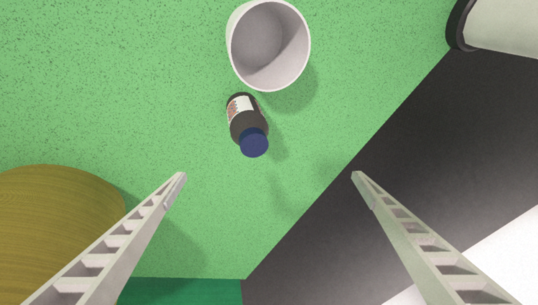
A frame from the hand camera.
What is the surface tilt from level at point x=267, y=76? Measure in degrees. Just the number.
88
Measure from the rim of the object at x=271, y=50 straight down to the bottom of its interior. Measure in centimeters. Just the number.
7
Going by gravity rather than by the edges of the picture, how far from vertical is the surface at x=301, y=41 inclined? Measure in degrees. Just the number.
1
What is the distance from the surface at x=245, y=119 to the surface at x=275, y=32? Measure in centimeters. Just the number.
11
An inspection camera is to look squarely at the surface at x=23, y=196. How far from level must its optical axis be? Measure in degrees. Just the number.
10
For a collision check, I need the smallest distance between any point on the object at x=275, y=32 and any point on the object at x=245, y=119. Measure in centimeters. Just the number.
3
